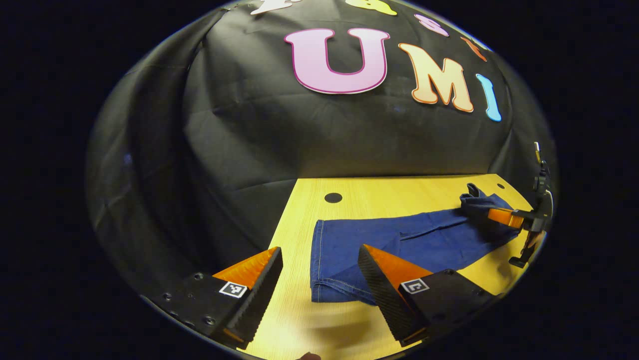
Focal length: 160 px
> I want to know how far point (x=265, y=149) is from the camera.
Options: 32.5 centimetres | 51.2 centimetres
51.2 centimetres
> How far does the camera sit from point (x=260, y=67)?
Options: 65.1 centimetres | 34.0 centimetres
34.0 centimetres
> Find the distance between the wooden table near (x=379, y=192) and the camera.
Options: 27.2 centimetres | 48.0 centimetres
48.0 centimetres
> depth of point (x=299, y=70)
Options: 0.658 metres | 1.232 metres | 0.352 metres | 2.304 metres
0.352 metres
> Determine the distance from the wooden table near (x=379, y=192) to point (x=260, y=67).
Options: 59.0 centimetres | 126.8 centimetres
59.0 centimetres
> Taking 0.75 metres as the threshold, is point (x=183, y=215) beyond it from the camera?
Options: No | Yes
No
